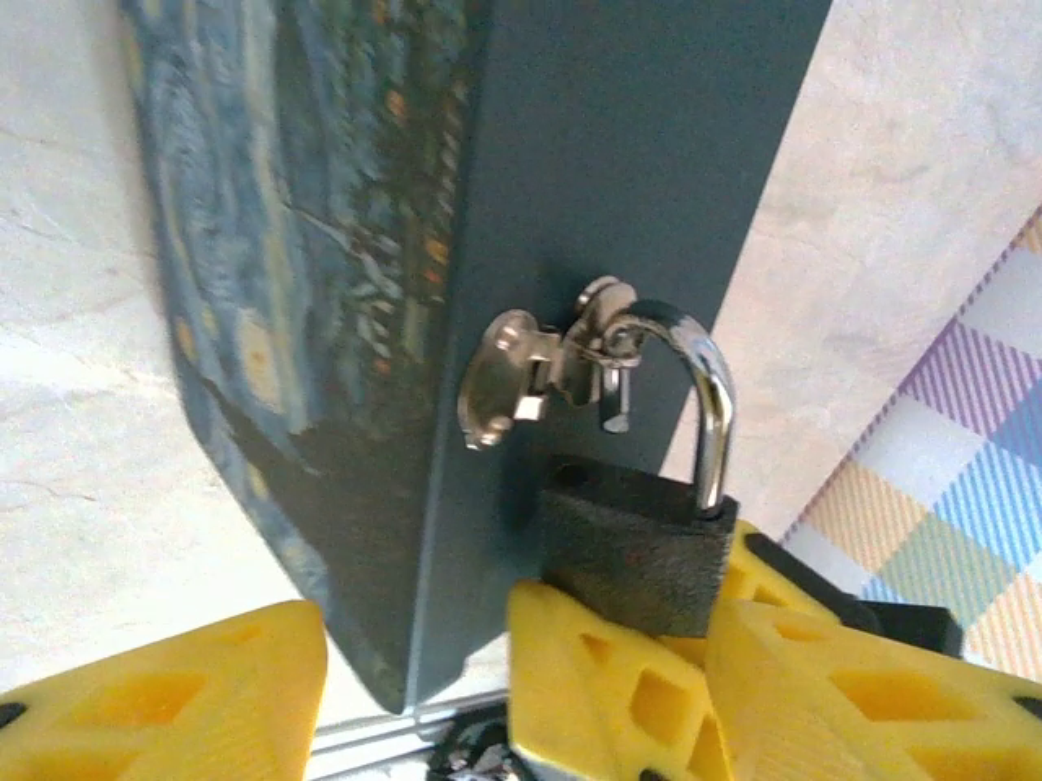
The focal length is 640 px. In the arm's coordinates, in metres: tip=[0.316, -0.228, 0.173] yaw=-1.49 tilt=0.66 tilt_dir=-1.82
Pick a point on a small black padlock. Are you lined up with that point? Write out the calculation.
Small black padlock: pixel (635, 541)
Spot straight below the gripper: (448, 550)
Gap right in the picture ≈ 0.024 m
Gap up in the picture ≈ 0.002 m
Picture right, in the arm's axes = (cos(yaw), sin(yaw)) = (cos(-1.49), sin(-1.49)) = (0.081, -0.997)
Picture up, in the arm's axes = (-sin(yaw), cos(yaw)) = (0.997, 0.081)
Move = gap right * picture right + gap up * picture up = 0.024 * (0.081, -0.997) + 0.002 * (0.997, 0.081) = (0.004, -0.024) m
Target = tip + move = (0.316, -0.228) + (0.004, -0.024) = (0.320, -0.252) m
Length of the move = sqrt(0.004^2 + (-0.024)^2) = 0.024 m
Lined up (within 0.02 m)? 0.024 >= 0.02, so no
